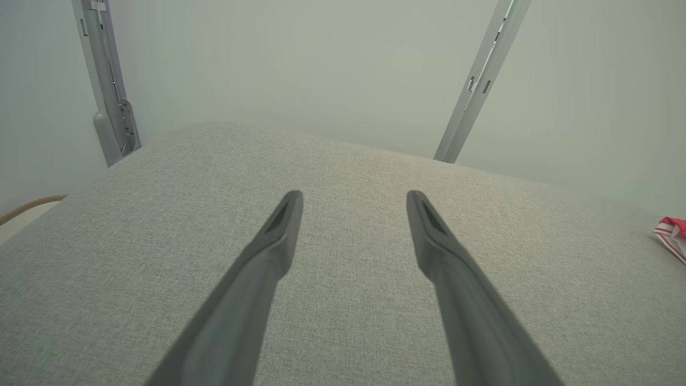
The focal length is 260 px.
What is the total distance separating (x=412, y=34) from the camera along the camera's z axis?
0.652 m

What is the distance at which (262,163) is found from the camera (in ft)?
1.235

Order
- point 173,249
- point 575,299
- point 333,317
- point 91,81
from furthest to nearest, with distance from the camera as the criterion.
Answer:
point 91,81, point 575,299, point 173,249, point 333,317

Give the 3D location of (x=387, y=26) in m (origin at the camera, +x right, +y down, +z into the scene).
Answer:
(0.108, -0.394, 0.645)

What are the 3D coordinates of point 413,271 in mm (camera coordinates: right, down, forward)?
(70, 88, 262)

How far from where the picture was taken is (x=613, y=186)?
0.815 m

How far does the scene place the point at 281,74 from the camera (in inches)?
28.27

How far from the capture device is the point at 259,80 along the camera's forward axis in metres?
0.731

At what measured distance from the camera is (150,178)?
31.8 centimetres

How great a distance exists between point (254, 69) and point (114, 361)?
0.707m

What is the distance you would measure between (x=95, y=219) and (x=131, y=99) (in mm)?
729

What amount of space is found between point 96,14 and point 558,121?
1251 mm

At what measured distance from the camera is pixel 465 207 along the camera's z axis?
372 mm

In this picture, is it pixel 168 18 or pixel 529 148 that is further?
pixel 529 148

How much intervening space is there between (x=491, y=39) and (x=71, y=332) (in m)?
0.875

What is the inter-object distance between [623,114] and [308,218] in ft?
3.126

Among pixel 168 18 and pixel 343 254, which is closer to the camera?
pixel 343 254

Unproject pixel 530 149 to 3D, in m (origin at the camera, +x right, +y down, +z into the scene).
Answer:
(0.569, -0.105, 0.786)

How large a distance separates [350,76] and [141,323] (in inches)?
26.82

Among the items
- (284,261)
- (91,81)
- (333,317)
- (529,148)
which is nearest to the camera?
(284,261)

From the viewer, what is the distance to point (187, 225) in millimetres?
263

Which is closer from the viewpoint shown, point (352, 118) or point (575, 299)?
point (575, 299)

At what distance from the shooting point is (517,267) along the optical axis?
29.1 cm
